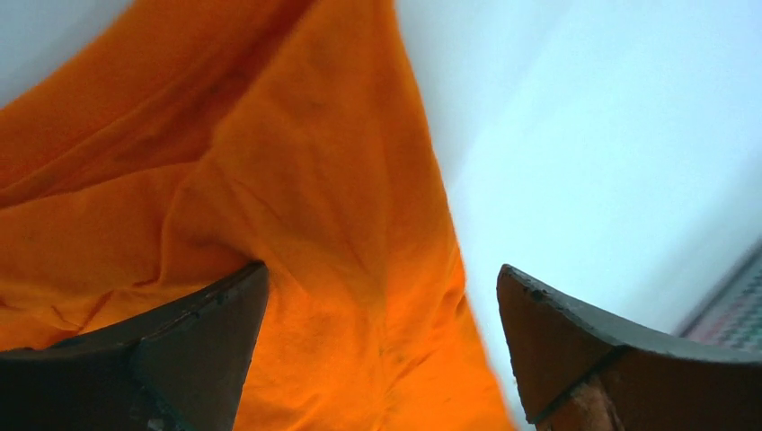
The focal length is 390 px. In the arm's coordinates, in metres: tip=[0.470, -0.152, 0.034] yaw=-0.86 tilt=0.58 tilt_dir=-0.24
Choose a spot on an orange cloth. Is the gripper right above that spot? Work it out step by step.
Orange cloth: pixel (217, 145)
Going straight down, the gripper lands at: (368, 257)
Error right in the picture: about -0.044 m
Error up in the picture: about 0.051 m
Picture right, in the arm's axes = (cos(yaw), sin(yaw)) = (cos(-0.86), sin(-0.86)) = (0.652, -0.758)
Picture up, in the arm's axes = (-sin(yaw), cos(yaw)) = (0.758, 0.652)
Move = error right * picture right + error up * picture up = -0.044 * (0.652, -0.758) + 0.051 * (0.758, 0.652) = (0.010, 0.067) m
Goal = tip + move = (0.470, -0.152) + (0.010, 0.067) = (0.480, -0.085) m
Distance to move = sqrt(0.010^2 + 0.067^2) = 0.068 m
Lined up (within 0.02 m)? 0.068 >= 0.02, so no
